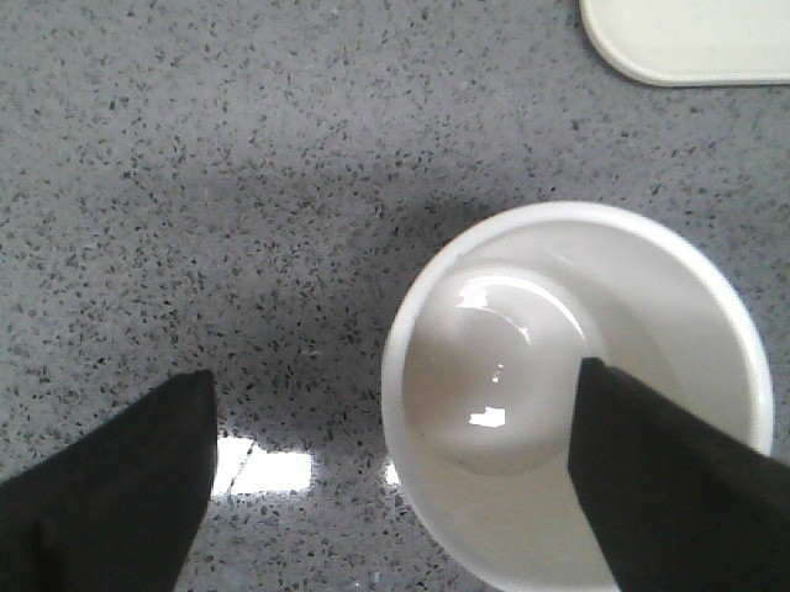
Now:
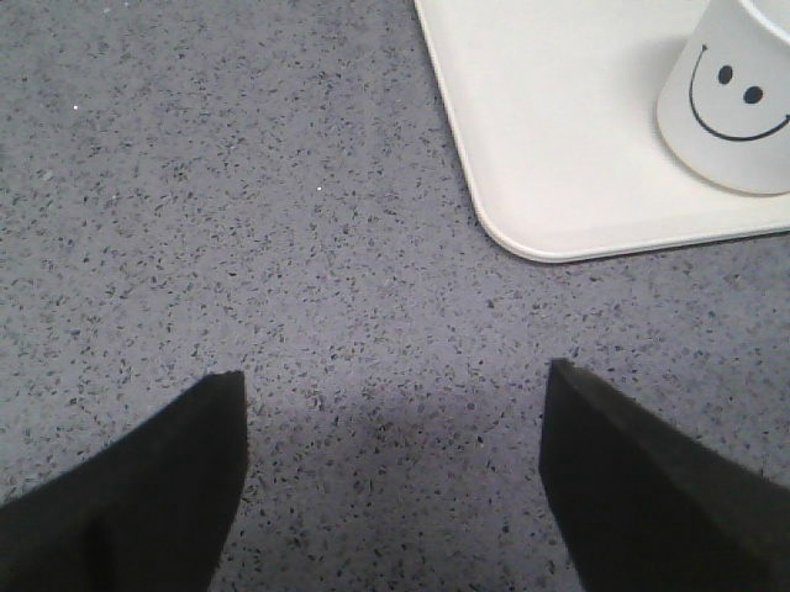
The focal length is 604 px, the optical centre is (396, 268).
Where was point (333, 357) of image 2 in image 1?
[399, 164]
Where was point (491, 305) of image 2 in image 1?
[576, 126]
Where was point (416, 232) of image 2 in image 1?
[505, 27]
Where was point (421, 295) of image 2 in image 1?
[501, 105]
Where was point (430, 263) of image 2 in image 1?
[515, 68]
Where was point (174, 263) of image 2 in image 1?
[230, 31]
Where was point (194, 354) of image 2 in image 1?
[252, 141]
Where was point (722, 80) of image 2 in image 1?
out of view
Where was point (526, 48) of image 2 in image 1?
out of view
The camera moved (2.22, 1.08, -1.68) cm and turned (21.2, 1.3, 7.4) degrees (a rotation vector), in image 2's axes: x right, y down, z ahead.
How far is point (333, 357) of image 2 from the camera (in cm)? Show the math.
Same point in image 1: (399, 164)
Lens distortion: small
With the camera's turn undone = (399, 164) rotated by (-21.2, -1.3, -7.4) degrees = (386, 391)
Shift in x = 386 - 333 = 53 px
Pixels from centre = 386 - 396 = -10 px
Depth = (focal length × move right - pixels from centre × move ahead) / shift = (604 × 2.22 - (-10) × (-1.68)) / 53 = (1340.88 - 16.8) / 53 = 1324.08 / 53 = 25.0 cm
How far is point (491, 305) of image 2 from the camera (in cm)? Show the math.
Same point in image 1: (576, 126)
Lens distortion: small
With the camera's turn undone = (576, 126) rotated by (-21.2, -1.3, -7.4) degrees = (552, 332)
Shift in x = 552 - 491 = 61 px
Pixels from centre = 552 - 396 = 156 px
Depth = (focal length × move right - pixels from centre × move ahead) / shift = (604 × 2.22 - 156 × (-1.68)) / 61 = (1340.88 - (-262.08)) / 61 = 1602.96 / 61 = 26.3 cm
